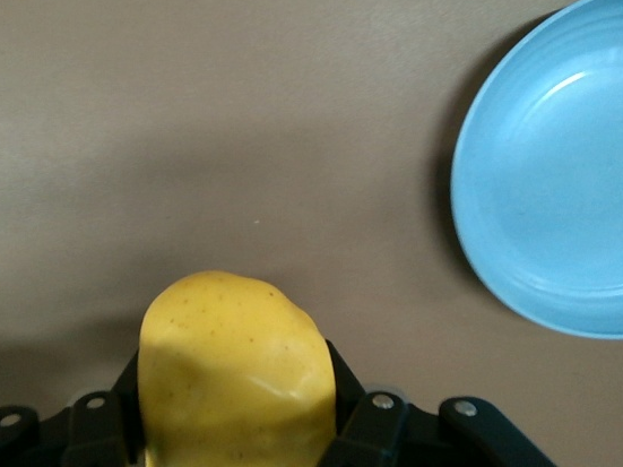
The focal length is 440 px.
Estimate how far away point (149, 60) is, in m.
0.263
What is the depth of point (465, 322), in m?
0.284
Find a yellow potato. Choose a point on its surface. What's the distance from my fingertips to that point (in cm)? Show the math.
Where the fingertips would meet: at (239, 356), depth ~ 16.4 cm
Yellow potato: at (236, 382), depth ~ 11.3 cm
Forward = object depth - fingertip depth = 11.3 - 16.4 = -5.1 cm
Right of the fingertips ~ 0.3 cm
Down from the fingertips ~ -1.2 cm
Total distance = sqrt(forward**2 + right**2 + down**2) = sqrt((-5.1)**2 + 0.3**2 + (-1.2)**2) = 5.2 cm
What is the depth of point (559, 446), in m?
0.298
